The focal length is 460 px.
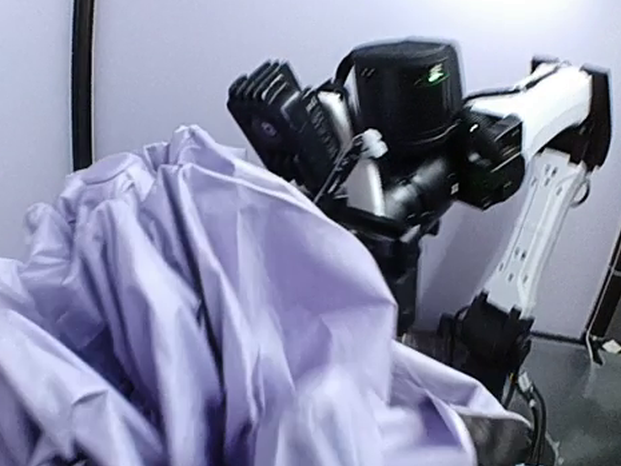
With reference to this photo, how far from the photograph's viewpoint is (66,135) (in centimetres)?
79.0

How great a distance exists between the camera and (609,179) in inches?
25.16

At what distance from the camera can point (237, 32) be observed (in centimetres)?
71.0

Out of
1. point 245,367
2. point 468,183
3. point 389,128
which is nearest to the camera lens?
point 245,367

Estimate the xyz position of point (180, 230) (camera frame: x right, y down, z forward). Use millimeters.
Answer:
(-35, -1, 122)

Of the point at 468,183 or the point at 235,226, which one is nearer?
the point at 235,226

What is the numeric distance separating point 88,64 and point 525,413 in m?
0.942

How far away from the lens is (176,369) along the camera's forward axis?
0.321ft

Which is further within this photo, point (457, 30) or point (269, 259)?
point (457, 30)

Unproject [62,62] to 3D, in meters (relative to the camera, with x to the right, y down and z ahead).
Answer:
(-0.457, -0.330, 0.732)

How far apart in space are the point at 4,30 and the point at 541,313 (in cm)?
102.9

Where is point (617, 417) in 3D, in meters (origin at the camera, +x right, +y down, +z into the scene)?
(0.461, 0.259, 0.535)

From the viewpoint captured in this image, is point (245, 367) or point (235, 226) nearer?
point (245, 367)

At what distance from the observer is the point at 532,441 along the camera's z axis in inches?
19.23

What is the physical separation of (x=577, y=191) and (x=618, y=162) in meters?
0.243

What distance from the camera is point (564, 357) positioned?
681 mm

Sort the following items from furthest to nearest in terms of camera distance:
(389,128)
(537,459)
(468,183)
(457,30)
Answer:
1. (457,30)
2. (537,459)
3. (468,183)
4. (389,128)

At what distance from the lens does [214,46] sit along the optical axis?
0.726 m

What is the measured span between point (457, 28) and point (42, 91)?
2.307 feet

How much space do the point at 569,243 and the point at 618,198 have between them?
117 mm

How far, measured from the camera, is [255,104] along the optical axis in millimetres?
175

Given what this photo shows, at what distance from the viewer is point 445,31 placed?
2.089 ft

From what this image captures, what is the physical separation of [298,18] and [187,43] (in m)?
0.201
